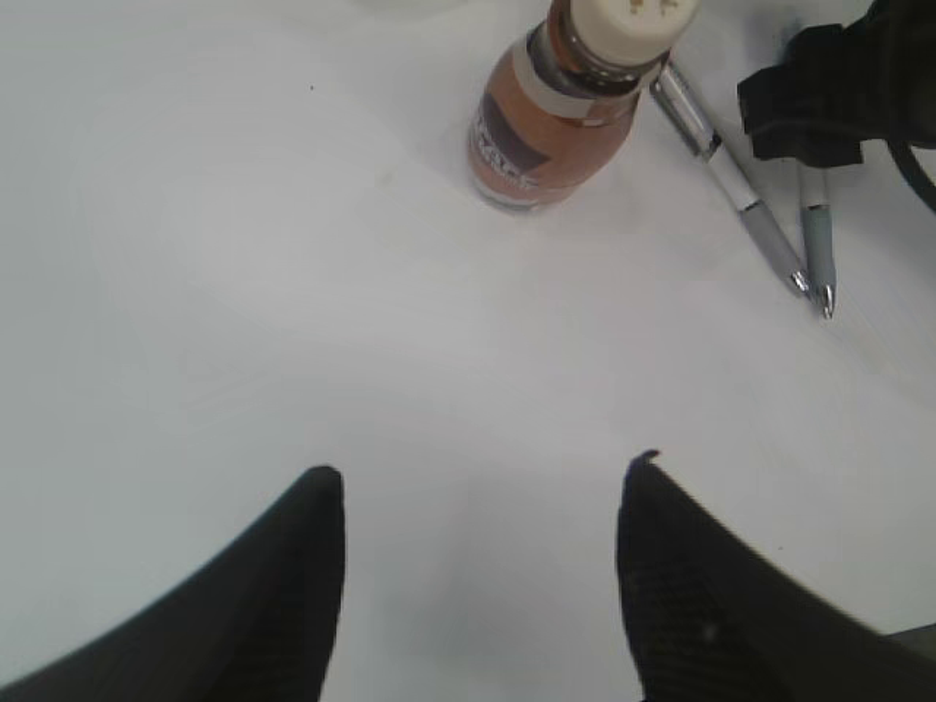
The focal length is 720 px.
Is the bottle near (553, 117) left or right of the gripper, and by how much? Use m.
right 0.025
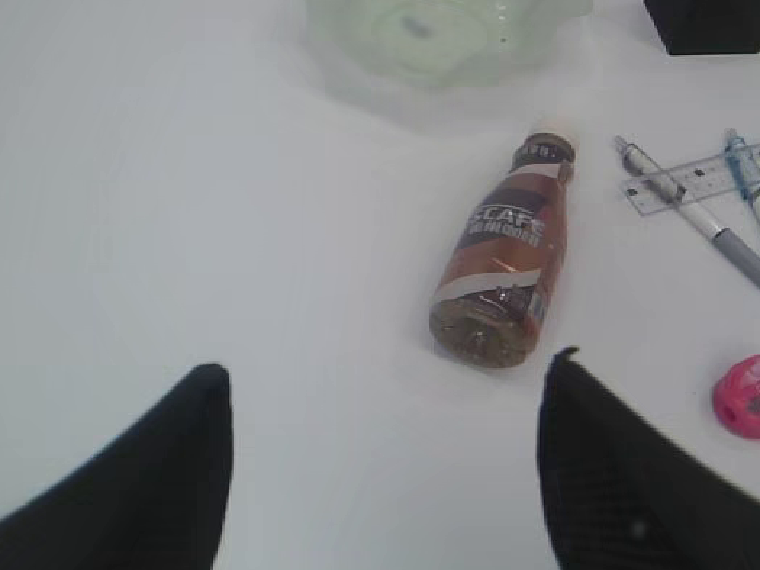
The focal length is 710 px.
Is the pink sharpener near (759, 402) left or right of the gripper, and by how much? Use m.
right 0.191
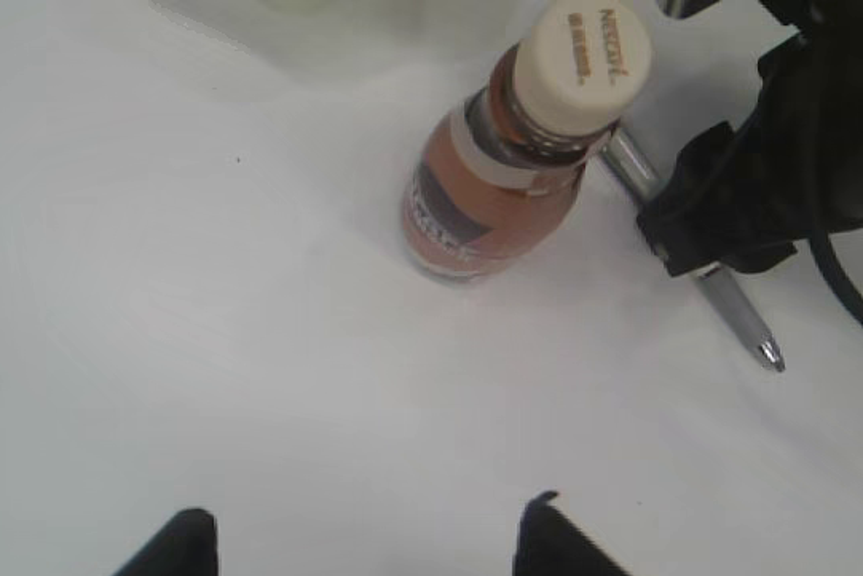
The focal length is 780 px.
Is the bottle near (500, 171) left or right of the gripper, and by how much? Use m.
right 0.042
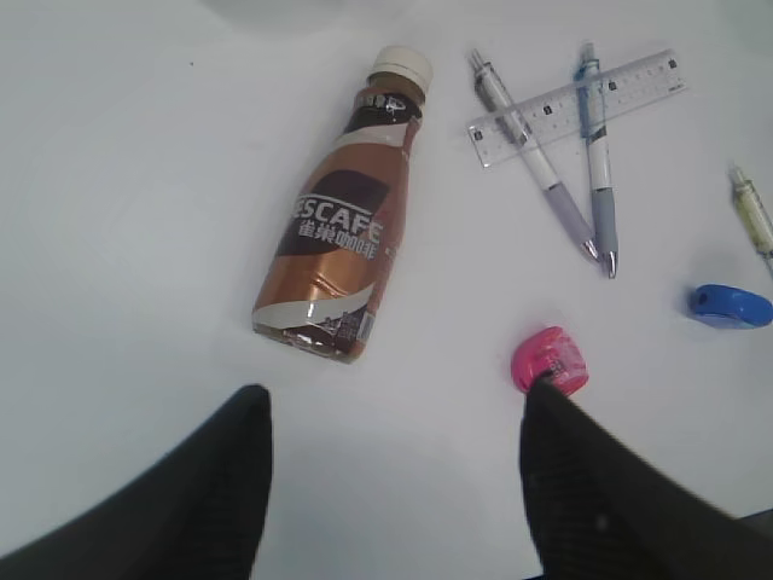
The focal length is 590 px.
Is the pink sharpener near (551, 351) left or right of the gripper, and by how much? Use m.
right 0.091
